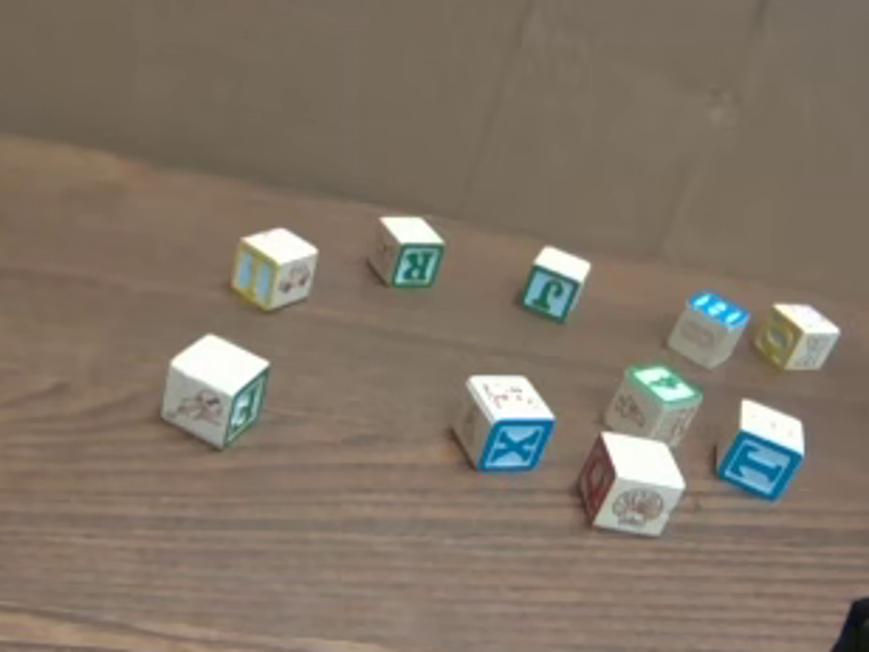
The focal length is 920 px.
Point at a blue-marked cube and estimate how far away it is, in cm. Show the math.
Position in the image: (766, 447)
Endpoints: (742, 489), (780, 413)
Size in the image = sqrt((780 - 742)**2 + (489 - 413)**2) = 85 px
True size ~ 4.1 cm
Depth = focal length * true size / size in the image = 920 * 4.1 / 85 = 44.4 cm
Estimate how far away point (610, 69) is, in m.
0.595
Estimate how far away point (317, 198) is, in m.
0.609
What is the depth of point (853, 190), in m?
0.645
